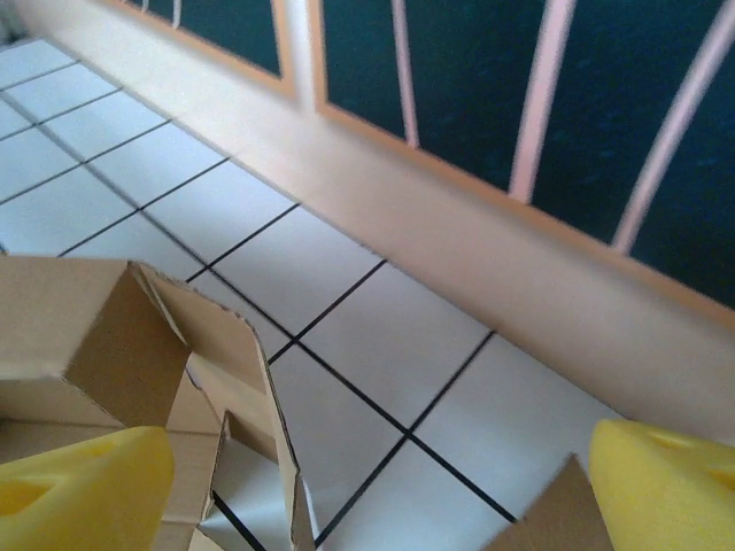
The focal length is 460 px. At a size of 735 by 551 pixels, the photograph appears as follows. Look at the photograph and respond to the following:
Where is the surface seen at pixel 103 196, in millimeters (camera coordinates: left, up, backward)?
(238, 75, -406)

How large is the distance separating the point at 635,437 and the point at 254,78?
34.1cm

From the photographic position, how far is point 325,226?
38.5cm

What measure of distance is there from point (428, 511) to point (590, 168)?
0.195 m

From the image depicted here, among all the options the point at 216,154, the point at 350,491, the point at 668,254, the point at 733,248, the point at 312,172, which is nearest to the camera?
the point at 733,248

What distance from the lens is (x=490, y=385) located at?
296 millimetres

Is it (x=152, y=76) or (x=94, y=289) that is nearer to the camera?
(x=94, y=289)

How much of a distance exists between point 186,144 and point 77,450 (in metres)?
0.434

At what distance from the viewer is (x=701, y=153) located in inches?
6.74

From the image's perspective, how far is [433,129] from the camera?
0.252m

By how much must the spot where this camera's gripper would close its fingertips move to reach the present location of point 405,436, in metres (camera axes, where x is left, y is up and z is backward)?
(-0.021, -0.060, -0.181)

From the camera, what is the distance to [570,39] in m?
0.179

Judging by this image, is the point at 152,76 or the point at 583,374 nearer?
the point at 583,374

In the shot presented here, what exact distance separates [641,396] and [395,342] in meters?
0.152

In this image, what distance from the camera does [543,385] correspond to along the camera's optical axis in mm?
296

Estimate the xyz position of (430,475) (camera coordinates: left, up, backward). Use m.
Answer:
(-0.036, -0.112, -0.260)

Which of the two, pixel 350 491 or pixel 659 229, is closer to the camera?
pixel 659 229

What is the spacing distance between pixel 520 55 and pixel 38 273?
20.8 cm

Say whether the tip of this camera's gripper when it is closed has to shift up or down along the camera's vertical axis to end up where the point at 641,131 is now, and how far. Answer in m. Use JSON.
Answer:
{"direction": "up", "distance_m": 0.094}

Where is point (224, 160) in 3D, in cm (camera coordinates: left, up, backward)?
(13.9, 11.7, -44.1)

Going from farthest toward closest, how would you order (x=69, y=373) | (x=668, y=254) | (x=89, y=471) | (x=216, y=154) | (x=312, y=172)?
(x=216, y=154)
(x=312, y=172)
(x=668, y=254)
(x=69, y=373)
(x=89, y=471)

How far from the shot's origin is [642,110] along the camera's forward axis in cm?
17.6

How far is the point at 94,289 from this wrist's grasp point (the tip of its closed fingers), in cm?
11.5

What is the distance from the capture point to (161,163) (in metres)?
0.437

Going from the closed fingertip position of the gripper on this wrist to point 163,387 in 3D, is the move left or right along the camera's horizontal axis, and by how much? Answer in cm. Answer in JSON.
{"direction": "left", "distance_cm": 8.3}

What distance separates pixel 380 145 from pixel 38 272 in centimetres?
19.9

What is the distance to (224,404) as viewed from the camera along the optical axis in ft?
0.780
